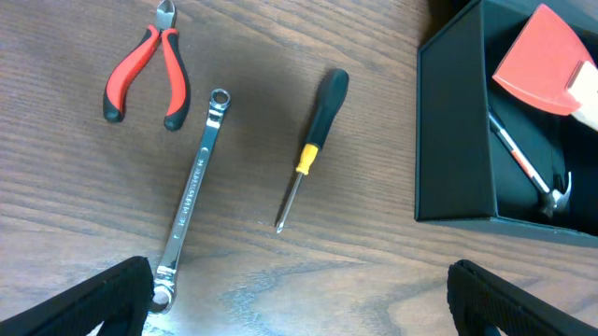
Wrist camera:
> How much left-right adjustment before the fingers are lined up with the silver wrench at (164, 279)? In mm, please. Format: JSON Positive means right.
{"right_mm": -91}
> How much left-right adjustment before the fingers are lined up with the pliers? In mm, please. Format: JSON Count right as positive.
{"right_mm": -125}
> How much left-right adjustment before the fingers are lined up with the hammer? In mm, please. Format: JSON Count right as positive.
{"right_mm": 259}
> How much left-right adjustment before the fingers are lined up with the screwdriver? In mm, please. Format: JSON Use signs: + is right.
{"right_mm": 27}
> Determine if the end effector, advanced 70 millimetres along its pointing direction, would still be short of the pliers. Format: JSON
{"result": true}
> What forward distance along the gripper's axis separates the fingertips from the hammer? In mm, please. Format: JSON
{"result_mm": 193}
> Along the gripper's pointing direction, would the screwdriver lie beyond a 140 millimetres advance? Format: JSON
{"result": true}
